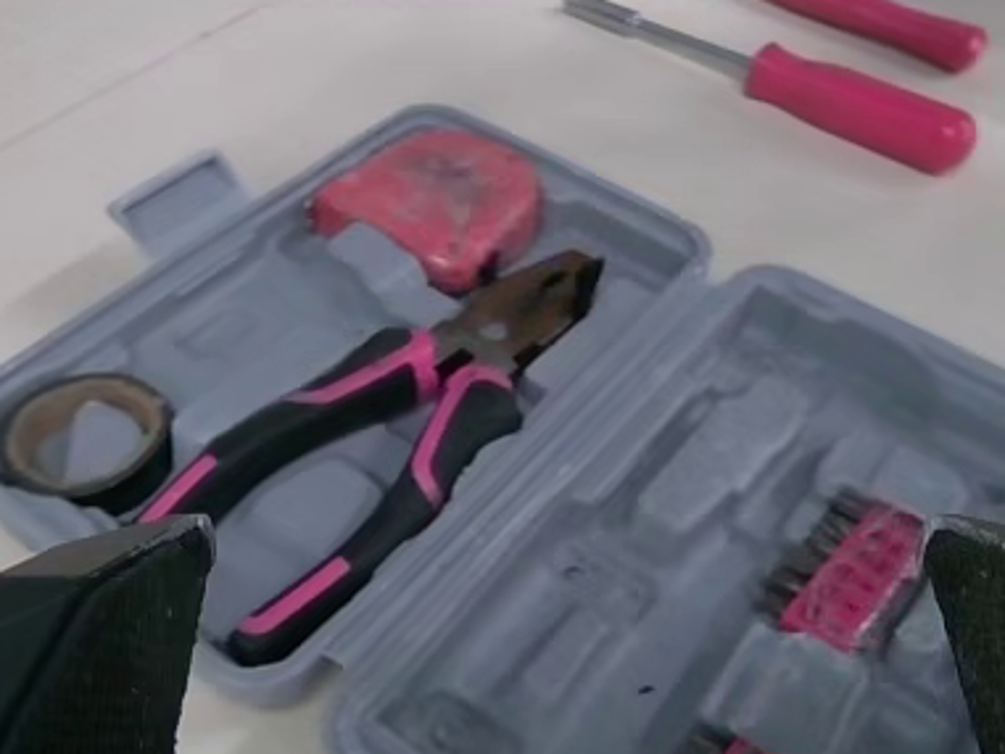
Operator: Moving a pointer rightward across the image, is the tape roll seen at (43, 417) reached after the screwdriver seen at (919, 130)?
Robot: No
Operator: Starting at the screwdriver seen at (919, 130) and applying the offset to the tape roll seen at (43, 417) twice, on which side of the tape roll seen at (43, 417) do you land, left or right?
Robot: Left
Operator: If a banner gradually covered the image from the bottom up, which of the tape roll seen at (43, 417) or the screwdriver seen at (919, 130) would be hidden first?
Robot: The tape roll
